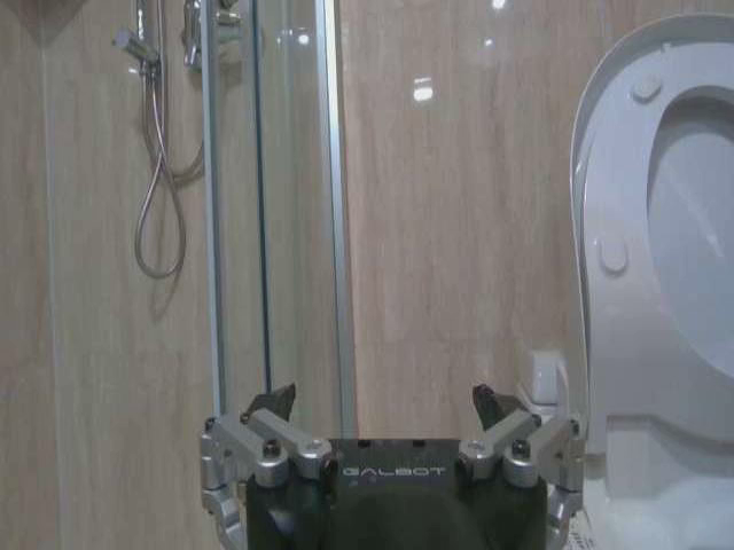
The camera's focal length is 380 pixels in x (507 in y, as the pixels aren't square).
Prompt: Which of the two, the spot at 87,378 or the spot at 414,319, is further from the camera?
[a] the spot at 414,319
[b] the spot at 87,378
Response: b

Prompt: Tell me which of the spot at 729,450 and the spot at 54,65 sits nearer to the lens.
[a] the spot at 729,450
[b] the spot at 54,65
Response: a

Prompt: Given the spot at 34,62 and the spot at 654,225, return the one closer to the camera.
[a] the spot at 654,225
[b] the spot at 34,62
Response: a

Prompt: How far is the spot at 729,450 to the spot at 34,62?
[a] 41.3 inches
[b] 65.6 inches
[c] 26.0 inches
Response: b

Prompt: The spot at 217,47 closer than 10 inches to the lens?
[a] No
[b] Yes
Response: a

